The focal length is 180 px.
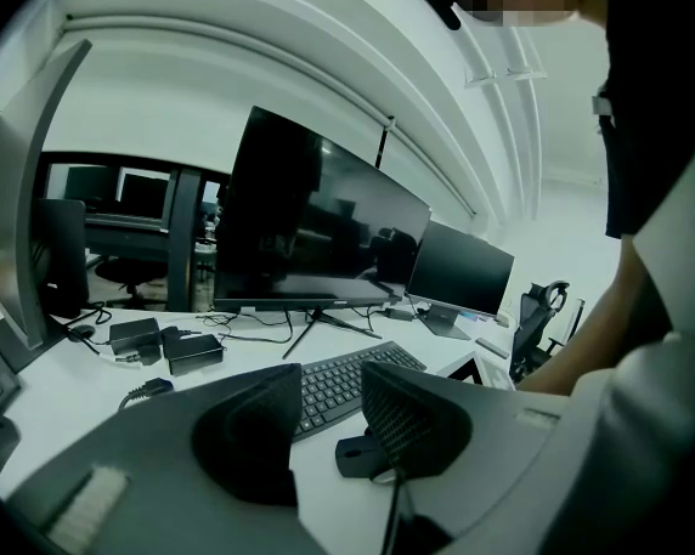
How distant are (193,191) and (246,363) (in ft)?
2.106

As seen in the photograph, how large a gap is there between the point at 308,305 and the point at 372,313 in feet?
1.318

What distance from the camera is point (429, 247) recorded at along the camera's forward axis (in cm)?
69.7

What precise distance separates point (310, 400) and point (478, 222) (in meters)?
2.567

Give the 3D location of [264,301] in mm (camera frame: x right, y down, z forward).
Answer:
(-174, 52, 359)

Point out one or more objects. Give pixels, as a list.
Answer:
- mouse [357, 453]

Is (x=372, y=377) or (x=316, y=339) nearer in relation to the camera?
(x=372, y=377)

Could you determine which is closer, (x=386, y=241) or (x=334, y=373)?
(x=334, y=373)

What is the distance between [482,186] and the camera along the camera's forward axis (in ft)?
5.104

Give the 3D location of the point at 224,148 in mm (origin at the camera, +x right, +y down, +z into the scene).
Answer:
(-448, -477, 502)

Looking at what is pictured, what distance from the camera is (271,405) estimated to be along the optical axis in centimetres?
7.0

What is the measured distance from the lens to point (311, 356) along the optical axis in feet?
1.333

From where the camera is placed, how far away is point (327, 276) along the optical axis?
1.437 feet

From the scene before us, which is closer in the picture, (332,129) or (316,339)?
(316,339)

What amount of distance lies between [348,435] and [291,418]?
22.7 centimetres

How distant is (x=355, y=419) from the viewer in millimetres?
267

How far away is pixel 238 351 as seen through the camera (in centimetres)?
33.7

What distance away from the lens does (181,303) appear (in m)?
0.595
